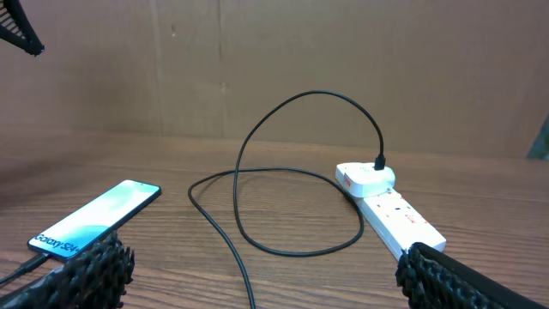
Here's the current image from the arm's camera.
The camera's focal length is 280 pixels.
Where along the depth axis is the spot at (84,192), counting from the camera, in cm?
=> About 44.1cm
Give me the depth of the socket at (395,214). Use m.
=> About 0.367m
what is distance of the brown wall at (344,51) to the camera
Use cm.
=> About 54.3cm
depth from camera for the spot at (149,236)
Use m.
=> About 0.358m
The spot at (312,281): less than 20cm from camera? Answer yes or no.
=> No
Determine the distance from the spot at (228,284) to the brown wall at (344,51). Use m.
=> About 0.459m
